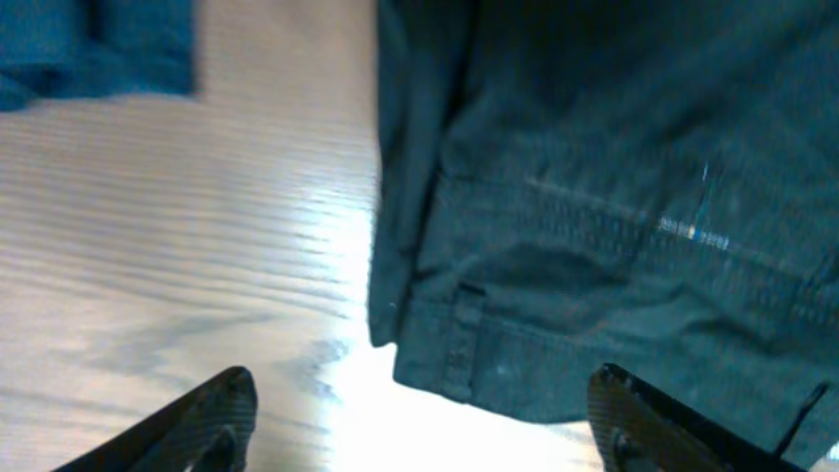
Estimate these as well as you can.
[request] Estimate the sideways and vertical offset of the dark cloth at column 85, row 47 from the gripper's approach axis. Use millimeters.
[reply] left by 121, up by 67
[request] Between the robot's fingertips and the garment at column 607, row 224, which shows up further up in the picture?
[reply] the garment at column 607, row 224
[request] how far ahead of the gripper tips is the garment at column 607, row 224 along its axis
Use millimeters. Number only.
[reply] 102
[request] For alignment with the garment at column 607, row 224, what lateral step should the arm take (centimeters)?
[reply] right by 8.3
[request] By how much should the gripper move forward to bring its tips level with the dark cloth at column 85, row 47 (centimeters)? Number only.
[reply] 9.6
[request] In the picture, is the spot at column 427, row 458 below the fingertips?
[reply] yes
